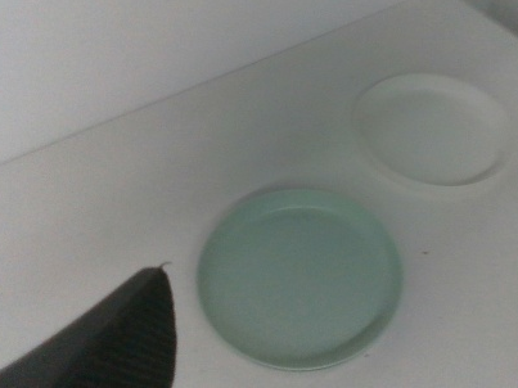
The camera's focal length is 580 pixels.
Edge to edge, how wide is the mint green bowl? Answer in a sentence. It's about 0.183 meters across.
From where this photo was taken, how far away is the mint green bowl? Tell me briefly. 0.546 meters.
